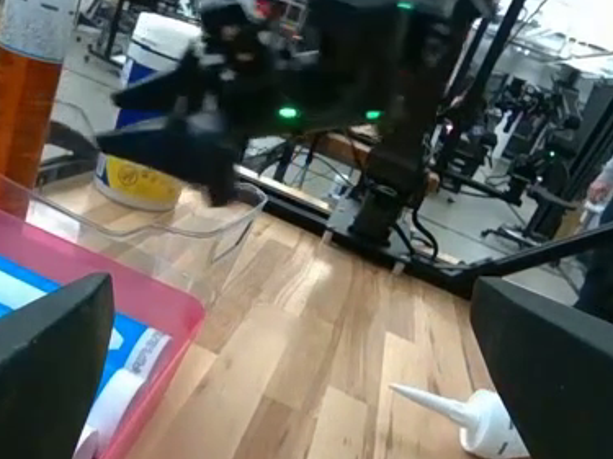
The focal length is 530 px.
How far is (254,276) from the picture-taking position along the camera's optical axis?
59.3 cm

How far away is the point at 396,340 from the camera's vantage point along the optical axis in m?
0.584

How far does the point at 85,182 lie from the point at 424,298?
0.474 metres

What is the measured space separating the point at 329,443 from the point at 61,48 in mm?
353

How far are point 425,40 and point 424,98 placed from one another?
0.992ft

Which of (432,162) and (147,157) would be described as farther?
(432,162)

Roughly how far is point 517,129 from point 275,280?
3.579m

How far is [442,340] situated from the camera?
24.84 inches

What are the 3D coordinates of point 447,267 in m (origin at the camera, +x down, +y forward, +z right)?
(0.054, 0.804, 0.204)

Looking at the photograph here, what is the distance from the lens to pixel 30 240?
1.200ft

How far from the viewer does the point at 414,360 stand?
0.559m

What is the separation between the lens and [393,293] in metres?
0.708

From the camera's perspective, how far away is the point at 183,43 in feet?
1.858

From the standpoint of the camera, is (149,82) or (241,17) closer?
(241,17)

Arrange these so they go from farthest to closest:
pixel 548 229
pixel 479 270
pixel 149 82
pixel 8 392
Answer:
1. pixel 548 229
2. pixel 479 270
3. pixel 149 82
4. pixel 8 392

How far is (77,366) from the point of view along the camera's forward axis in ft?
0.281

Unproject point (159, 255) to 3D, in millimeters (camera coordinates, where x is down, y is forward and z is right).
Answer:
(20, 398, -113)

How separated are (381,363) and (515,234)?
3.661 metres

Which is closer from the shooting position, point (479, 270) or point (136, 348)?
point (136, 348)

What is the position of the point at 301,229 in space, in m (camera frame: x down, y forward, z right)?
(-0.001, 0.808, -0.010)

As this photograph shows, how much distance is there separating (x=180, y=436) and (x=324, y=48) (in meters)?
0.262

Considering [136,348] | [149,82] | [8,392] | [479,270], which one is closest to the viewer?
[8,392]

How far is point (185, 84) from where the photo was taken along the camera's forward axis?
403 mm
